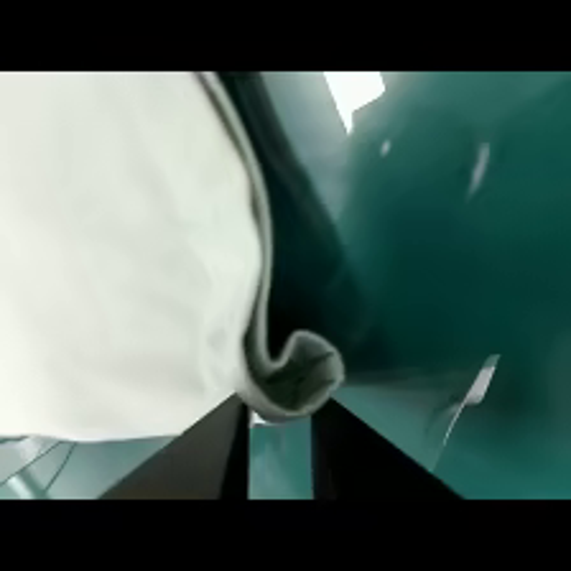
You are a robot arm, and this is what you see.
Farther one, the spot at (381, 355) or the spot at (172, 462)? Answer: the spot at (381, 355)
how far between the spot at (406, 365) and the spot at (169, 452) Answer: about 66 mm
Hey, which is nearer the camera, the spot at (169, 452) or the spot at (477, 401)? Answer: the spot at (169, 452)
